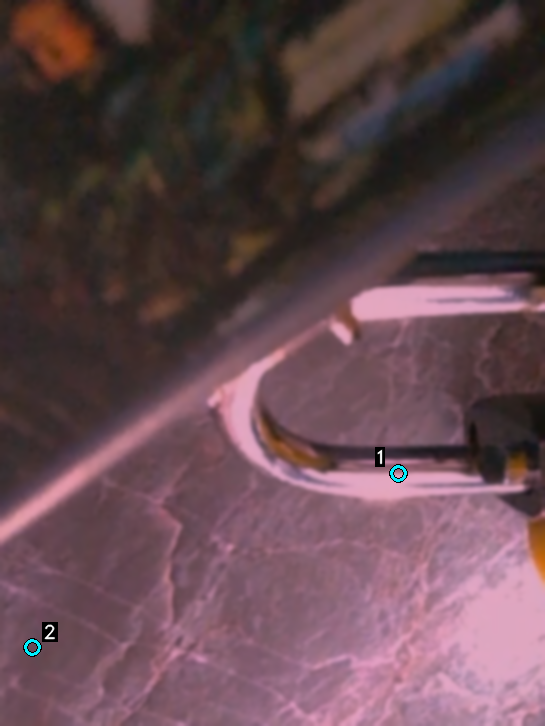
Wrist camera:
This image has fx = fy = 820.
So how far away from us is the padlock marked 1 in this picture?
about 7.7 cm

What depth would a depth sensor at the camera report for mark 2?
about 11.8 cm

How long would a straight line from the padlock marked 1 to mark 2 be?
about 7.0 cm

